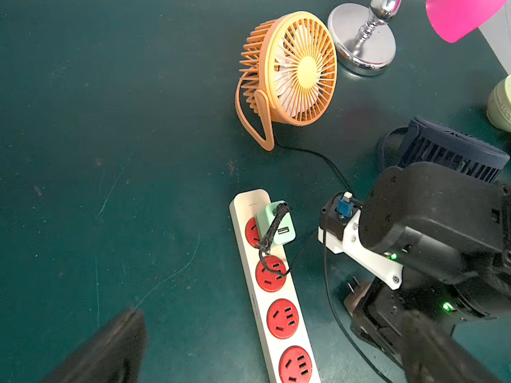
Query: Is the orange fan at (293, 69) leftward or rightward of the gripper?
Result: right
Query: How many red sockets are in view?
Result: Four red sockets are in view.
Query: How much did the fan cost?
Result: I can't tell the fan's price from the photo.
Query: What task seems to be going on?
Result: Handling a charger plugged into a power strip
